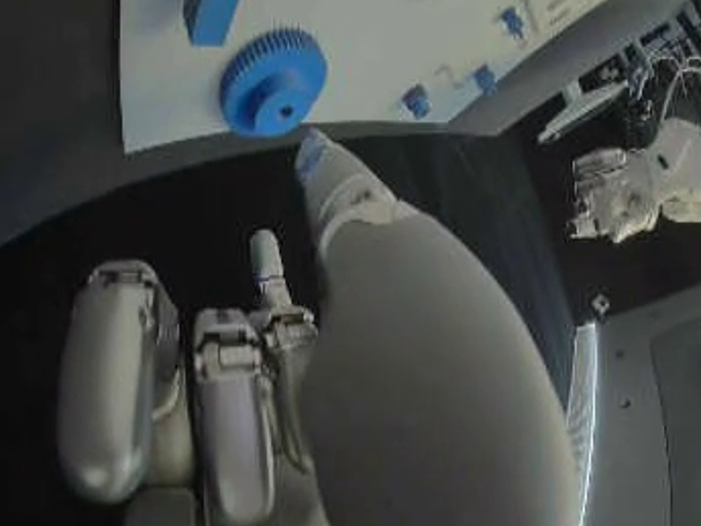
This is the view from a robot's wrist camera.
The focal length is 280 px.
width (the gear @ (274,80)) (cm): 5.7
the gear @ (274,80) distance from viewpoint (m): 0.119
